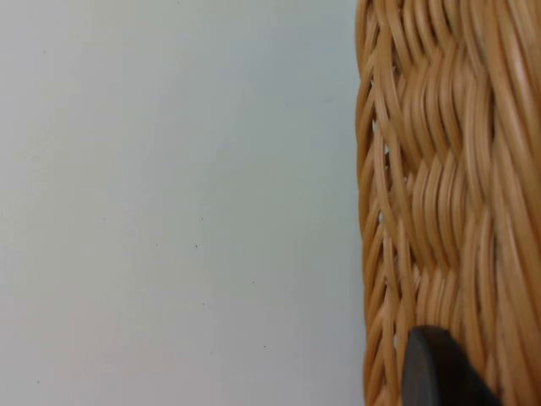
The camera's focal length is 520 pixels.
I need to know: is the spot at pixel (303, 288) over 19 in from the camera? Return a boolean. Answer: False
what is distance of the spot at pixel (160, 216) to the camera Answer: 11 in.
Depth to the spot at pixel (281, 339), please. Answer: 12 in.
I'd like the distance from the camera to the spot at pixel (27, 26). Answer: 10 in.
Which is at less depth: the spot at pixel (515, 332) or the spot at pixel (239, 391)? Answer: The spot at pixel (515, 332).
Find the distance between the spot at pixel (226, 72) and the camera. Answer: 12 in.
